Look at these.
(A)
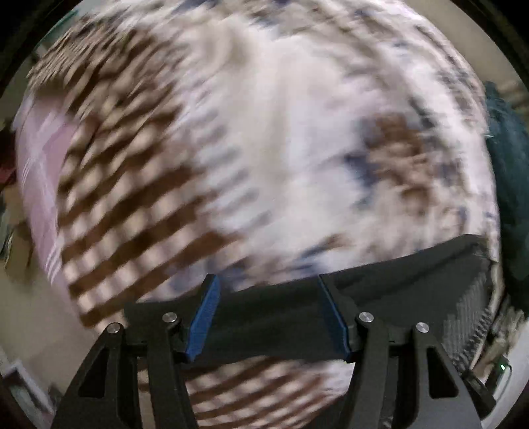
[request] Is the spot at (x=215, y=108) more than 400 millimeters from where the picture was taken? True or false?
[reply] false
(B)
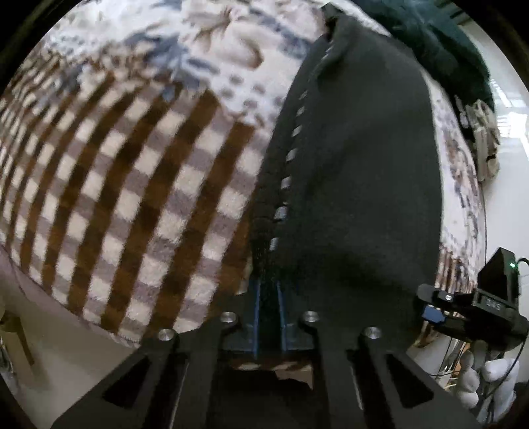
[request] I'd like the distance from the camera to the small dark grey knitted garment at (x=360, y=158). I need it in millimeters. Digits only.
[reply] 149
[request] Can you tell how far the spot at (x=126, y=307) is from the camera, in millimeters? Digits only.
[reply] 108
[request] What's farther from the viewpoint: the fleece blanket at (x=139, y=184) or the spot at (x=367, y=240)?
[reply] spot at (x=367, y=240)
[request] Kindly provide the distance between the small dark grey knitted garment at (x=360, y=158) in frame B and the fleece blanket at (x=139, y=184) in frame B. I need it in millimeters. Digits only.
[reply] 171
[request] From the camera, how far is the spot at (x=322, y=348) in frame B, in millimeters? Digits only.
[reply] 59
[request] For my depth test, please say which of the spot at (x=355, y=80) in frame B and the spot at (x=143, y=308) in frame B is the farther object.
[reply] spot at (x=355, y=80) in frame B
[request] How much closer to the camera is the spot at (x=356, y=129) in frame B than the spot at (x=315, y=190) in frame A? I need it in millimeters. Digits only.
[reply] 43
